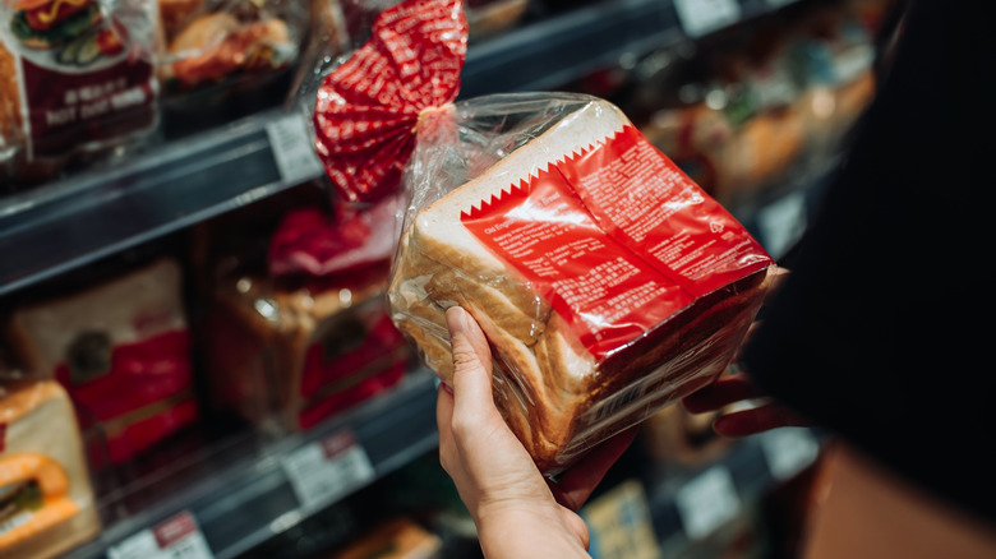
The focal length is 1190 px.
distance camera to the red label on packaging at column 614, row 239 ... 22.6 inches
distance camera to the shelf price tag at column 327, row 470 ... 31.1 inches
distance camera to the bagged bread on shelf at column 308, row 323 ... 31.6 inches
